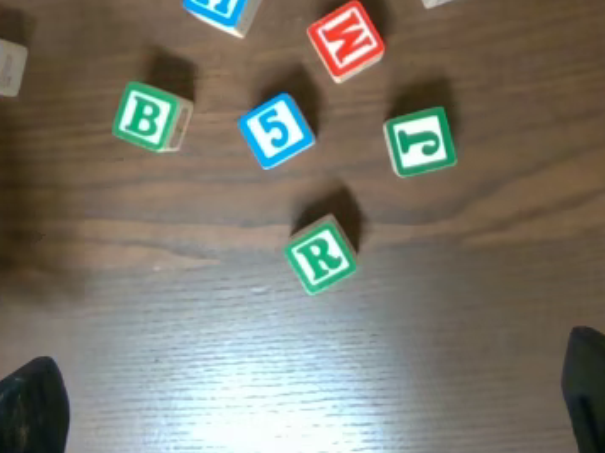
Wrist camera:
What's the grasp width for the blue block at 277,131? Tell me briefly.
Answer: That'd be about 0.032 meters.
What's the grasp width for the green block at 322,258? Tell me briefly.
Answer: That'd be about 0.032 meters.
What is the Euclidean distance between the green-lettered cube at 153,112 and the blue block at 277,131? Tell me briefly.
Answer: approx 0.067 meters
